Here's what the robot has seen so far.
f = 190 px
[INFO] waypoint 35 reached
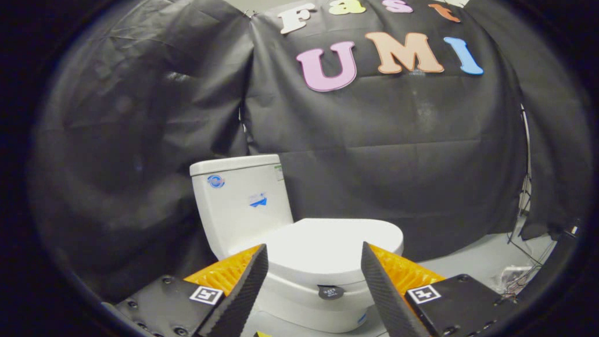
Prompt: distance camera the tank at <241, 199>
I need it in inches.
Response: 22.7

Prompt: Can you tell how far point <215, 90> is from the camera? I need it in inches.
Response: 30.6

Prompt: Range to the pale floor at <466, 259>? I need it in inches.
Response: 21.4

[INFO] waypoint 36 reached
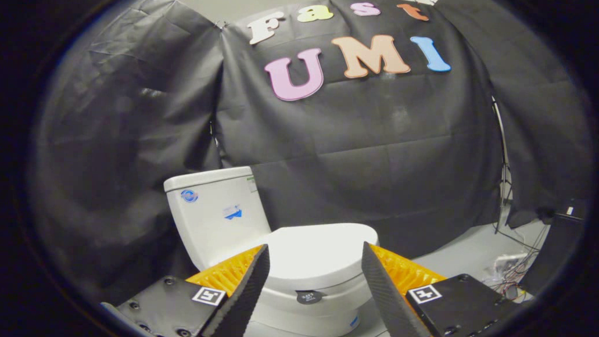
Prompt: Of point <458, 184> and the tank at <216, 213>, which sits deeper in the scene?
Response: point <458, 184>

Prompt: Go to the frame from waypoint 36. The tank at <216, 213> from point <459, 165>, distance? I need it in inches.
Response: 40.1

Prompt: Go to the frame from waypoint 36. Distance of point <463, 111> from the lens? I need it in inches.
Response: 24.2

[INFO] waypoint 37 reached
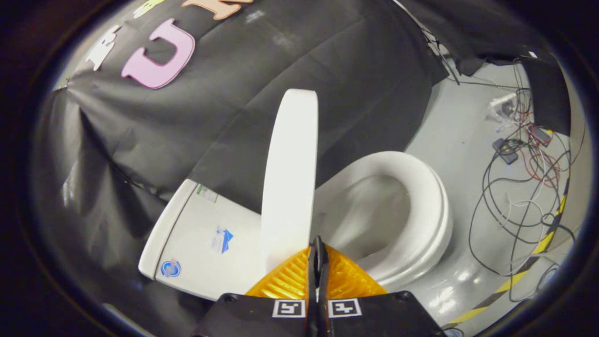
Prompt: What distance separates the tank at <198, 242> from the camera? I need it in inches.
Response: 13.4

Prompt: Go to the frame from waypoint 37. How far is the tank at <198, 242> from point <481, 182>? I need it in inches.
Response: 35.2

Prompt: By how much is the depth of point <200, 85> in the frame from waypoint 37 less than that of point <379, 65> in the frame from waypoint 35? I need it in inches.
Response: 5.9

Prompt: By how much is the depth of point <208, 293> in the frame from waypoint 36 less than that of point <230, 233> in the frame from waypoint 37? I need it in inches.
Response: 13.9

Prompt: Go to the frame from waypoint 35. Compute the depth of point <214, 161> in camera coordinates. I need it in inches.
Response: 20.5

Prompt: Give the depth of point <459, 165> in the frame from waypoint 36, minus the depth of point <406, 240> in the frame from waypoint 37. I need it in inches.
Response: 16.8

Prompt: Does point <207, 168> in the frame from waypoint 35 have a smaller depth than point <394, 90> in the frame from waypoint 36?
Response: Yes

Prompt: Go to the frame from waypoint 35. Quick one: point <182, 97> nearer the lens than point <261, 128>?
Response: Yes

